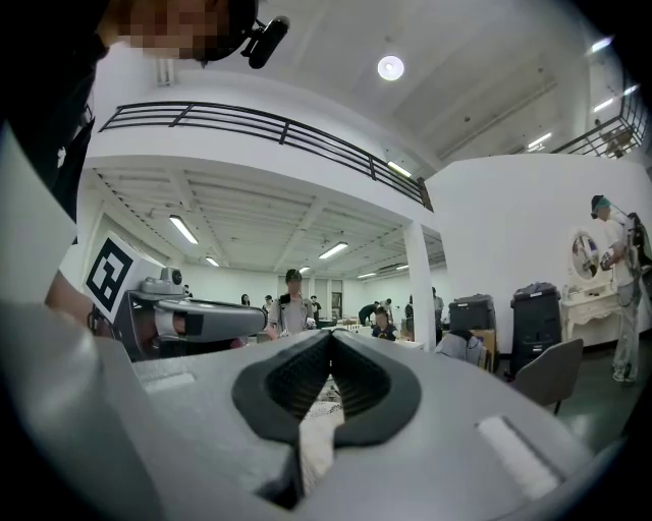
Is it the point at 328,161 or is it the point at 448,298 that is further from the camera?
the point at 448,298

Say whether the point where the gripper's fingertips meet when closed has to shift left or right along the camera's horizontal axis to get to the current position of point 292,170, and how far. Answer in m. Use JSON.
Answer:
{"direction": "left", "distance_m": 0.390}

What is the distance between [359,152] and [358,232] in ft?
5.21

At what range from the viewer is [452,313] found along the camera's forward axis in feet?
5.34

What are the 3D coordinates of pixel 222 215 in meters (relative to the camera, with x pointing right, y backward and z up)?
(-1.924, -2.349, 0.714)

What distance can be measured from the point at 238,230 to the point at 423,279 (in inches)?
137.79

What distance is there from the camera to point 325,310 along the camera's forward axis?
20.036 feet

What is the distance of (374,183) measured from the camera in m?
2.02

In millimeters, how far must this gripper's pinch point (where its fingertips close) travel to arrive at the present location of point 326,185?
1709

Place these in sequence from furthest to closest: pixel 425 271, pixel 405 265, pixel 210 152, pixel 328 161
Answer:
pixel 405 265
pixel 425 271
pixel 328 161
pixel 210 152

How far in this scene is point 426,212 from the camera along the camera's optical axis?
2.57 m

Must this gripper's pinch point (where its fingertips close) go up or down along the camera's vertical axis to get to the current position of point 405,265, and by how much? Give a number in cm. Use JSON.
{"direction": "down", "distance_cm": 30.4}

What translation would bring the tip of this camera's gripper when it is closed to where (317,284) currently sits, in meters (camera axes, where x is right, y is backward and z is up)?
(-0.556, -6.257, -1.182)

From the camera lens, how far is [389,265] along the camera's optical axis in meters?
5.54

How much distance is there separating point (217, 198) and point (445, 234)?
13.122 ft

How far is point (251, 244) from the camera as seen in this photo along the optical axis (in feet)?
12.10

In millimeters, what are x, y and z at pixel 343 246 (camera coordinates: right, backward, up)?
(270, -3107, 175)

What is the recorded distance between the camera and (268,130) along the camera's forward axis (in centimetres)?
163.7

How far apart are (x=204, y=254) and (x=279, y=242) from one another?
3142 millimetres

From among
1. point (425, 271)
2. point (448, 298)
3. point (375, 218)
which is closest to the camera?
point (425, 271)

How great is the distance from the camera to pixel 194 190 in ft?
5.53

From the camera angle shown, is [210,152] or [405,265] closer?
[210,152]

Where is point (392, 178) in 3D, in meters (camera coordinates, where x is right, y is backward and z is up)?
(1.288, -2.858, 1.596)

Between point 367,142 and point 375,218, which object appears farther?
point 367,142

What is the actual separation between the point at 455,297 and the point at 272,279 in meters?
5.87

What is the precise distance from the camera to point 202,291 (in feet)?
15.58

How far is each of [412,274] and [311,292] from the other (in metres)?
4.67
